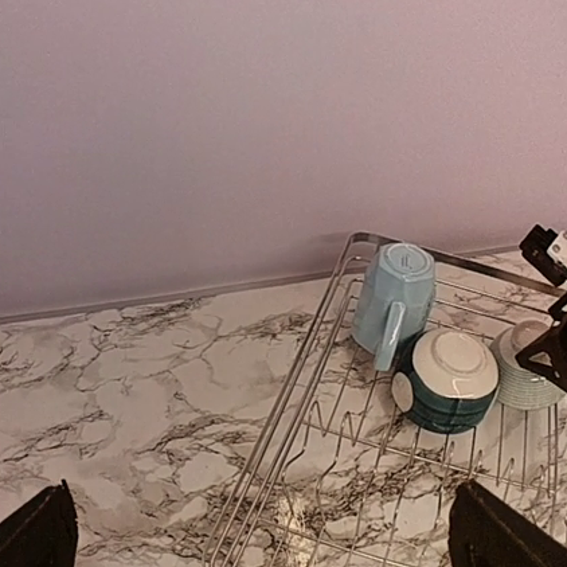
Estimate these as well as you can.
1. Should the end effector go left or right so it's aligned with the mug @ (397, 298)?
right
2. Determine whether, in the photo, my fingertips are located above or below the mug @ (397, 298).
below
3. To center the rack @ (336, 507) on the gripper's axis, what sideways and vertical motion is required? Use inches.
right 2.9, down 10.5
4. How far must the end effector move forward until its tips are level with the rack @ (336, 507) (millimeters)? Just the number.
200
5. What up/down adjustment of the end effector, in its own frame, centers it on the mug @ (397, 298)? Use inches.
down 4.3
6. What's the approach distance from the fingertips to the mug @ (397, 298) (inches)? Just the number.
12.6
